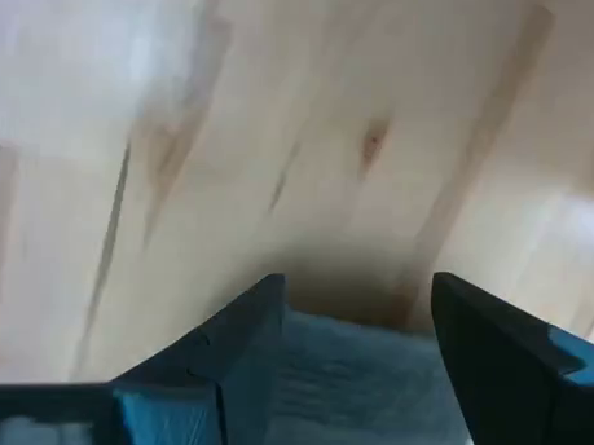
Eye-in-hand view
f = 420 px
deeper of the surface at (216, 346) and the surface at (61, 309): surface at (61, 309)
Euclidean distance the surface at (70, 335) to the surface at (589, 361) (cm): 19.5
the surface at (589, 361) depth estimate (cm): 6.0
